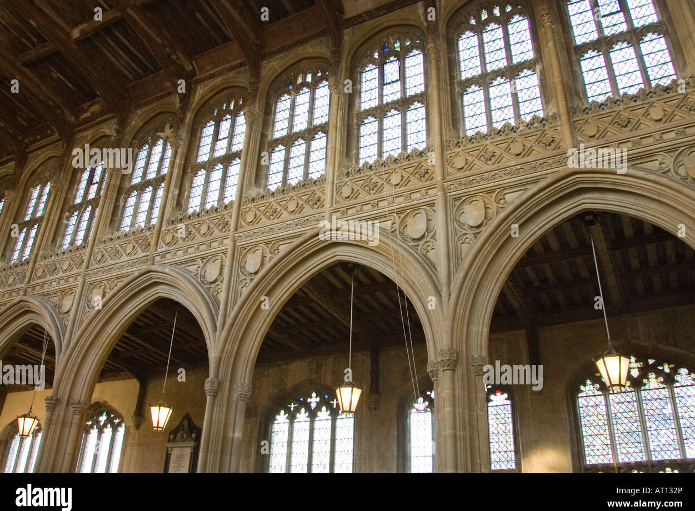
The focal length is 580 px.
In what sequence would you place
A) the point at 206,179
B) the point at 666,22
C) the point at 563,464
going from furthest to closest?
1. the point at 206,179
2. the point at 563,464
3. the point at 666,22

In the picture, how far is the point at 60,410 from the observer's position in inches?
520

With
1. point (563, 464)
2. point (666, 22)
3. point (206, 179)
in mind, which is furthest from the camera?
point (206, 179)

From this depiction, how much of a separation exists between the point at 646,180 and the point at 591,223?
1257 mm

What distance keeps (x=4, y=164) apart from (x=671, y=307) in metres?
20.7

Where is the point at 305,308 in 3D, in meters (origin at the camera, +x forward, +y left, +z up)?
(14.94, 1.08, -1.38)

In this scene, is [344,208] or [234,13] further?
[234,13]

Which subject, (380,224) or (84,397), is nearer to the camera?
(380,224)

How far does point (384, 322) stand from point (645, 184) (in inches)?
313

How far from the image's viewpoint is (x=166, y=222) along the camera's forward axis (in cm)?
1424

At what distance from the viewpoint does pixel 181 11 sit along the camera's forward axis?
15.3 metres

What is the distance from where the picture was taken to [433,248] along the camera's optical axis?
10.4 metres

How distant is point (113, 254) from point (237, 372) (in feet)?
17.8

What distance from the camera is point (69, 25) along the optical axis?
51.0 feet

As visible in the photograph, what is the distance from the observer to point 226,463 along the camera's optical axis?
10697mm

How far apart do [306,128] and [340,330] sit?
18.5 ft

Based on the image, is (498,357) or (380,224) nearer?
(380,224)

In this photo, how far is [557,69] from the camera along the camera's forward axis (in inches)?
426

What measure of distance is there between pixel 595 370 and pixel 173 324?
36.4 feet

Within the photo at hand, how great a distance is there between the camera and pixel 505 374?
14.5m

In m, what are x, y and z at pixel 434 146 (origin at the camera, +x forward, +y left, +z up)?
(11.42, -1.72, 2.17)

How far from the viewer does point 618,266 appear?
40.4 ft

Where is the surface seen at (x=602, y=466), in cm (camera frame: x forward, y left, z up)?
(1263, -561, -465)
